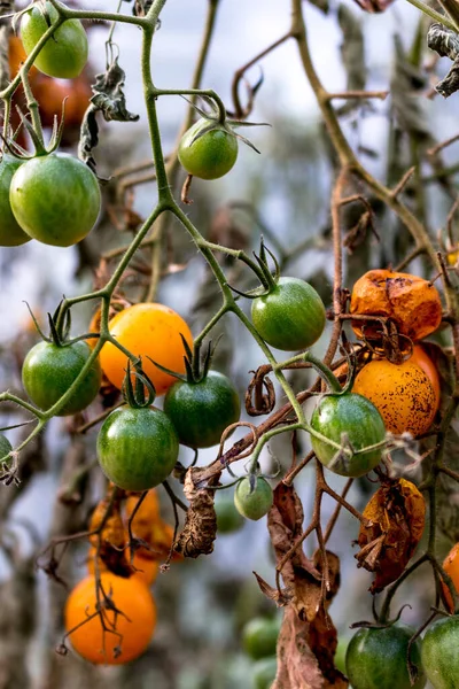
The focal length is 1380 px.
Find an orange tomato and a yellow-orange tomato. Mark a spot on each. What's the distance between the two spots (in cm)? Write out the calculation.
Orange tomato: pixel (116, 624), depth ≈ 51.1 cm
Yellow-orange tomato: pixel (147, 343), depth ≈ 44.7 cm
Difference in the image plane ≈ 10.4 cm
Depth difference = 51.1 − 44.7 = 6.4 cm
Distance = √(difference in the image plane² + depth difference²) = √(10.4² + 6.4²) = 12.2 cm
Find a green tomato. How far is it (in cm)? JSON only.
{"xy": [55, 199], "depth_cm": 39.0}
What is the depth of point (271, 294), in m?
0.42
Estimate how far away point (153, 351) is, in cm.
44.7
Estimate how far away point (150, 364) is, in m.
0.45
